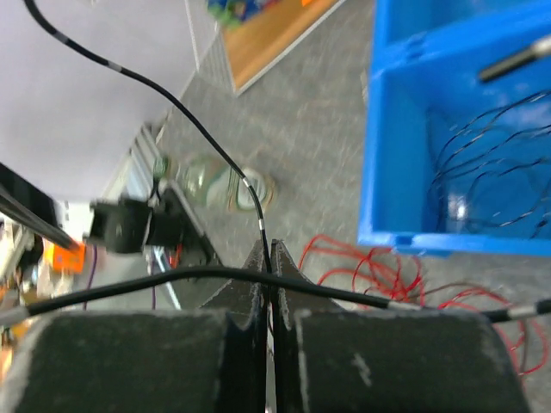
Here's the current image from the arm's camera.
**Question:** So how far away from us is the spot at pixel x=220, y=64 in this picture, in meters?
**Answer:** Its depth is about 0.603 m.

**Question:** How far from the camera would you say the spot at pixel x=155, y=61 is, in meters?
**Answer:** 0.680 m.

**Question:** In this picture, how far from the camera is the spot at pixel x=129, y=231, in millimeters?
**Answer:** 480 mm.

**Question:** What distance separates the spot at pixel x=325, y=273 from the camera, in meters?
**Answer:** 0.398 m or so.

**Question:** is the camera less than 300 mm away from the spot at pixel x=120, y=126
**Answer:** no

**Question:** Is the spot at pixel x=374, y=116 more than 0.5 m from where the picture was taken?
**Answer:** no

